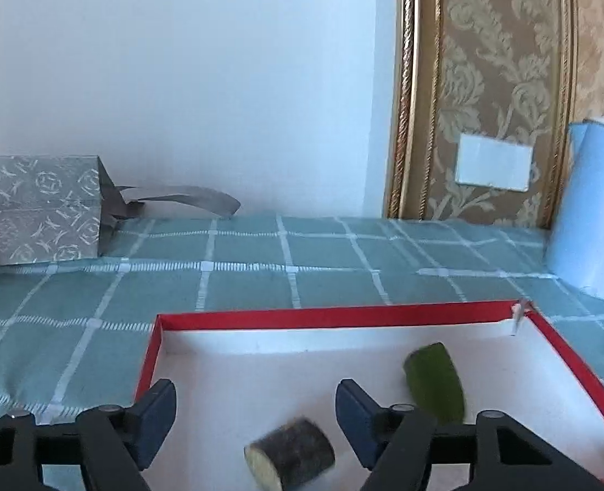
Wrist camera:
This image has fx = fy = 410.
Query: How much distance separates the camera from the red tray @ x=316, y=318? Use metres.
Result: That's 0.305 metres.
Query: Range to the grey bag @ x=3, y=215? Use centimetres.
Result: Depth: 38.0 centimetres.
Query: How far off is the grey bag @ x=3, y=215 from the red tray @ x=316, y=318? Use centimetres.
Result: Best guess: 37.0 centimetres.
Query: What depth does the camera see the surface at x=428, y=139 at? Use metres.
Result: Estimated at 0.658 metres.
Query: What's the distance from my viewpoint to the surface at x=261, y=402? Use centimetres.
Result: About 25.1 centimetres.
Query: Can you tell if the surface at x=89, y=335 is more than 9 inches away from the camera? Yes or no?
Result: yes
